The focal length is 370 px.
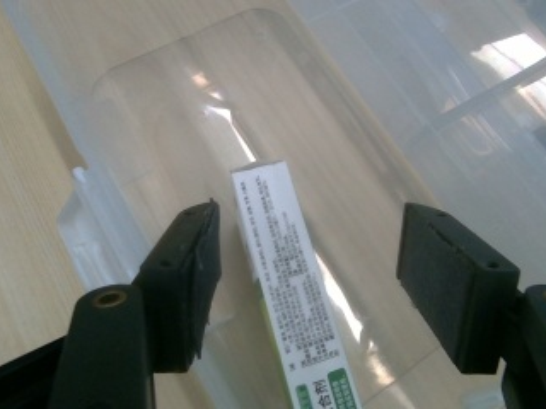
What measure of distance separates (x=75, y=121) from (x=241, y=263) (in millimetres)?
163

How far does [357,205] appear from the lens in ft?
0.91

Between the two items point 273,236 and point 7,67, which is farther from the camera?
point 7,67

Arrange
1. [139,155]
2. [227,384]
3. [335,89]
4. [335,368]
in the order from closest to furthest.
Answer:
[335,368] < [227,384] < [139,155] < [335,89]

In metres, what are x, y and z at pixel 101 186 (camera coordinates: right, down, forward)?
(-0.077, -0.008, 0.166)

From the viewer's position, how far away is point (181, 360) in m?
0.07

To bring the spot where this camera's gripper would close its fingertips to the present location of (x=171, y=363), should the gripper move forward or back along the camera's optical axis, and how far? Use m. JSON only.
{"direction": "back", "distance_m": 0.040}

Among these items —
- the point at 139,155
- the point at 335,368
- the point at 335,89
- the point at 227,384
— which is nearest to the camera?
the point at 335,368

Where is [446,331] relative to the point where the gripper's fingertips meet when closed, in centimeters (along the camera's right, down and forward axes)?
(2.8, 2.1, -3.2)

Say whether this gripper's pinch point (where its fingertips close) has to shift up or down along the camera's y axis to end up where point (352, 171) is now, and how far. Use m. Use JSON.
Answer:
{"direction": "up", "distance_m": 0.032}

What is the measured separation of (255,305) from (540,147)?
26.5 cm

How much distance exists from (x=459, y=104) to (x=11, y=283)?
14.19 inches

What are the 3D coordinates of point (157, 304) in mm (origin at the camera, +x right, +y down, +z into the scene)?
(-22, 19, 70)

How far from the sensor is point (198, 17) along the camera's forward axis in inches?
12.12

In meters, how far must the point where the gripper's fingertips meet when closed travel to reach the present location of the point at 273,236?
0.06

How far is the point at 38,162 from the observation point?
0.27 meters

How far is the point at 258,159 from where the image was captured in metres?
0.28

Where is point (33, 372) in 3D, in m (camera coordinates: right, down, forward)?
(-0.039, 0.028, 0.061)

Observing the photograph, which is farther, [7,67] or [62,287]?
[7,67]

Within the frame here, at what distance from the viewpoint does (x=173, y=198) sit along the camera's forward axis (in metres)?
0.27

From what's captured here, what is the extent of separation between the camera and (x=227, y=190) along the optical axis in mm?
272

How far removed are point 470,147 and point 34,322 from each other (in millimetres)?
340

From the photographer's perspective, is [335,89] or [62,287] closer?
[62,287]

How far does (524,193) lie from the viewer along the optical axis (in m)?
0.29

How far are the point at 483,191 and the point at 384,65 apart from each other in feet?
0.43

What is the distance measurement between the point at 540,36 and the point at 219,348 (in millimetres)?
383

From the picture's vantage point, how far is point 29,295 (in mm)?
243
